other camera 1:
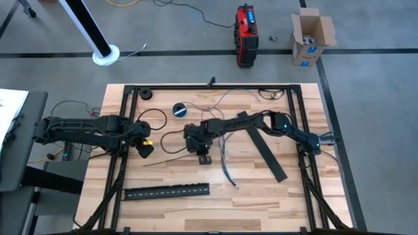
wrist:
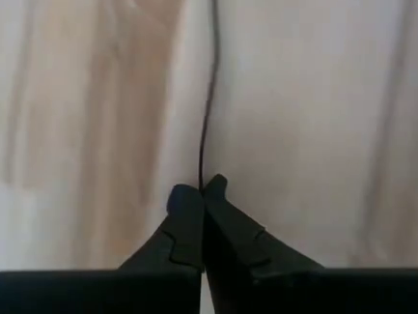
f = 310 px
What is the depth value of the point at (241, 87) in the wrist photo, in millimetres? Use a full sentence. By my estimate, the point at (241, 87) in the wrist photo is 126 millimetres from the camera.
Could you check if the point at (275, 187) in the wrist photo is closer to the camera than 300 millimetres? yes
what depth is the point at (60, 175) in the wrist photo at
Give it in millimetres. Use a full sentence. The point at (60, 175) in the wrist photo sits 124 millimetres from the camera.
